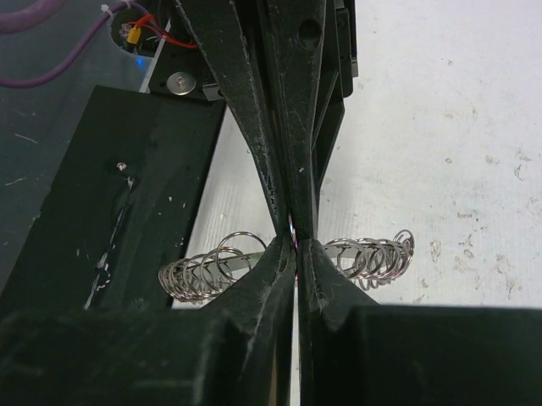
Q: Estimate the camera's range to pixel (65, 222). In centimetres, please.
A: Somewhere near 34.4 centimetres.
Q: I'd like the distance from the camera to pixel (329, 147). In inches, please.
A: Approximately 6.8 inches.
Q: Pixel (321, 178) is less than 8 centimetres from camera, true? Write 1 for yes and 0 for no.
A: 0
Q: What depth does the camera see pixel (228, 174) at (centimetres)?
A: 36.4 centimetres from the camera.
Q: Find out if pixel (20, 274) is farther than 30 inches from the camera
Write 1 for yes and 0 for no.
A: 0
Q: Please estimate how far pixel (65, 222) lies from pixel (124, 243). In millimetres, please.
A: Around 57 millimetres, point to point.
